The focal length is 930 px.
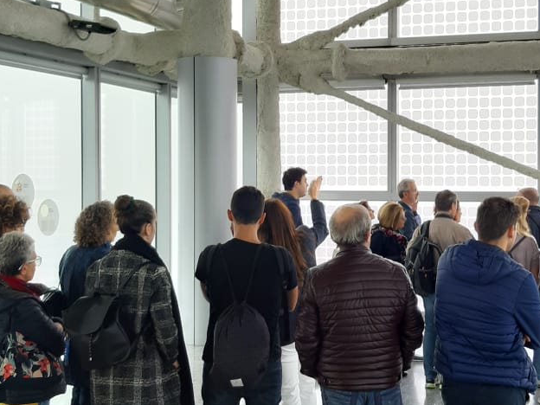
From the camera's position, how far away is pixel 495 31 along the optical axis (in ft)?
38.1

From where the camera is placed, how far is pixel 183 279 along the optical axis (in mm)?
8759

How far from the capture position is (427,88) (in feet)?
38.7

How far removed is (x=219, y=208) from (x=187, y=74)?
4.10 ft

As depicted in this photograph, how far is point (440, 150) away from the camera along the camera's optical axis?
38.9ft

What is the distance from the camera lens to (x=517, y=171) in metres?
10.4

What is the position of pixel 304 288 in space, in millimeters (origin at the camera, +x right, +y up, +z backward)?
(146, -365, -3936)

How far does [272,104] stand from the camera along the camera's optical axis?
1061 cm

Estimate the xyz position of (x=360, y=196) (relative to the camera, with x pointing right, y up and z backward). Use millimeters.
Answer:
(1178, 75, -12021)

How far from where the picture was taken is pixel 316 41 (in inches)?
416

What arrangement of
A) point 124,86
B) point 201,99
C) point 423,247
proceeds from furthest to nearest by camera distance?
1. point 124,86
2. point 201,99
3. point 423,247

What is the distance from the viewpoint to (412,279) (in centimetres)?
694

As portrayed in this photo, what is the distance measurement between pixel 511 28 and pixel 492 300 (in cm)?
861

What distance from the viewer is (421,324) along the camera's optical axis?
3.80 meters

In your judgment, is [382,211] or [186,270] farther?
[186,270]

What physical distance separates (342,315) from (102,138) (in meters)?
7.04

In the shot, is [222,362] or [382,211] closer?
[222,362]

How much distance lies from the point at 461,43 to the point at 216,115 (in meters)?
4.51

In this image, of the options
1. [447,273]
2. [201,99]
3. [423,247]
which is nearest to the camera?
[447,273]

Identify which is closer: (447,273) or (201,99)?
(447,273)

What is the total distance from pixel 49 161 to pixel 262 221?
530cm

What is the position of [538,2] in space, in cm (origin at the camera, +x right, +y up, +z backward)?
(335, 250, -1146)

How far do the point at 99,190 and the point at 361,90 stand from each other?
3.82 metres
